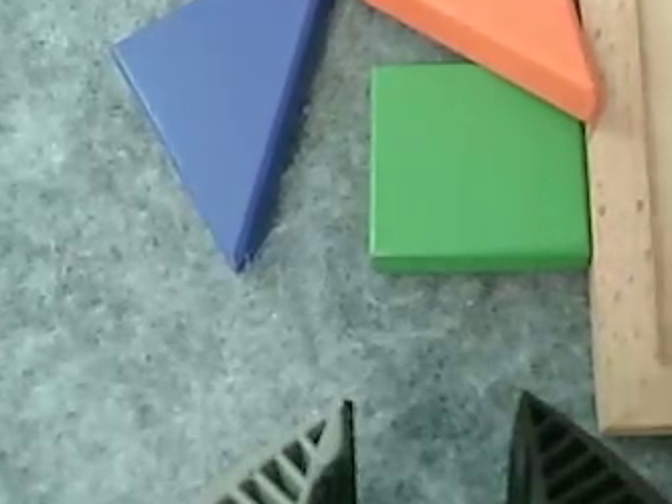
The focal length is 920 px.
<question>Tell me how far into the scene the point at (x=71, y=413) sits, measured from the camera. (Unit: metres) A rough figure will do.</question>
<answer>0.15</answer>
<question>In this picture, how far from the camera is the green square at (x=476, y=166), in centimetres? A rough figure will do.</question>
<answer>14</answer>
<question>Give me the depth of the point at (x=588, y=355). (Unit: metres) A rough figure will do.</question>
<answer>0.14</answer>
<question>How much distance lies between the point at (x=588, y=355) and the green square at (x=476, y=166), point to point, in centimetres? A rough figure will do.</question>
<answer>3</answer>
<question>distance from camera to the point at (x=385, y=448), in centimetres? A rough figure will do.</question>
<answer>14</answer>
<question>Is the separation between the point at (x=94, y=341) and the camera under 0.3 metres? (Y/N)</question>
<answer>Y.</answer>
